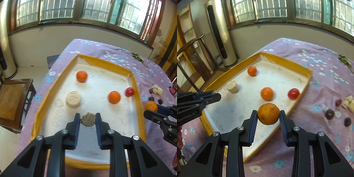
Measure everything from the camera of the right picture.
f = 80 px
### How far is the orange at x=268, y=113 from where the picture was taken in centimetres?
About 10.2 centimetres.

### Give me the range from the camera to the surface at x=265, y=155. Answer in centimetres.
About 13.3 centimetres.

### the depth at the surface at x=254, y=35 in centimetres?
About 133.9 centimetres.

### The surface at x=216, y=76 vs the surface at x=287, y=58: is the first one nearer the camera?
No.

